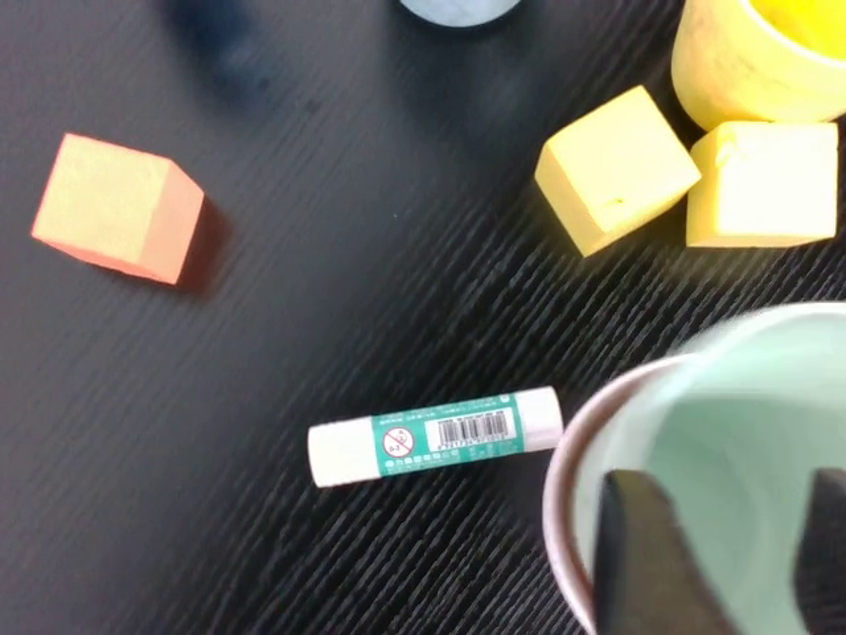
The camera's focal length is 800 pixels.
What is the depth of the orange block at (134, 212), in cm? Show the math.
True size ≈ 5.6 cm
Edges: (45, 187), (197, 230)
Apparent size = sqrt((197 - 45)^2 + (230 - 187)^2) = 158 px
Depth = focal length * true size / apparent size = 800 * 5.6 / 158 = 28.4 cm
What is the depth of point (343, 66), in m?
0.325
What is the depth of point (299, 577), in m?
0.282
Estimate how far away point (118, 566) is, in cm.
28.7
